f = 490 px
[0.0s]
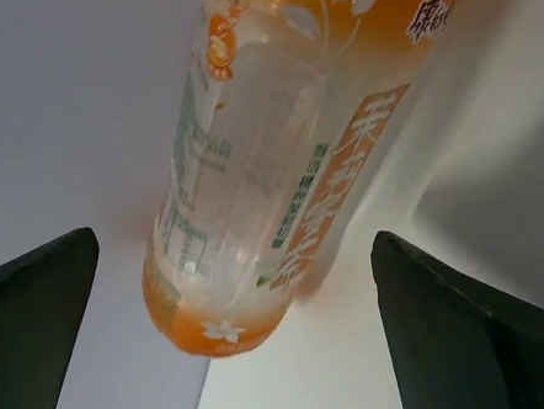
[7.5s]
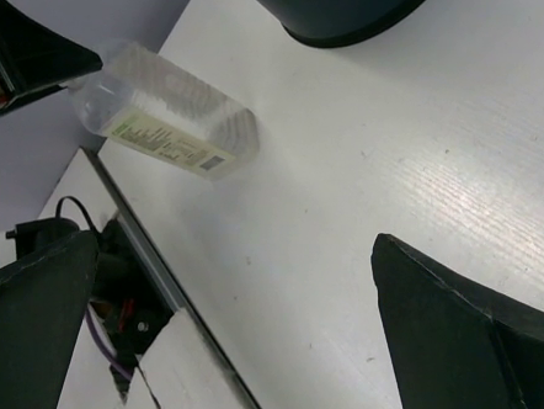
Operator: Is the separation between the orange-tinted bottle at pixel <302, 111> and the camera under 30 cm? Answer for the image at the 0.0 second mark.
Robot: yes
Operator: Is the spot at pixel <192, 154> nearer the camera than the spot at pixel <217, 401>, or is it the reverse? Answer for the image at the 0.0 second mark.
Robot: spot at pixel <192, 154>
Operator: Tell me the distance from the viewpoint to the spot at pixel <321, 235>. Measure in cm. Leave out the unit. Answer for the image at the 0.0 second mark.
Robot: 16.3
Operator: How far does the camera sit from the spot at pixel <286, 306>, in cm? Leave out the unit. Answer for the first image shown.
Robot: 18.2
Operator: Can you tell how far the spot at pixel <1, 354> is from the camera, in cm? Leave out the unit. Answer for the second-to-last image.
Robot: 9.5
